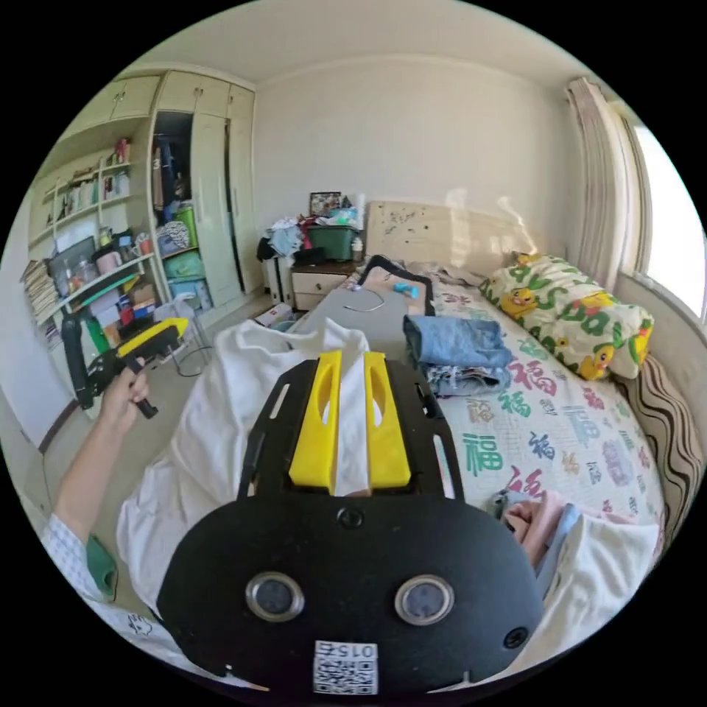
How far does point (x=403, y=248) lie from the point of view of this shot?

In camera coordinates, point (x=403, y=248) has a depth of 203 cm.

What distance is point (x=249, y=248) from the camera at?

The estimated depth of point (x=249, y=248) from the camera is 244 cm.

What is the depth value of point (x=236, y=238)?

The distance from the camera to point (x=236, y=238) is 221 cm.

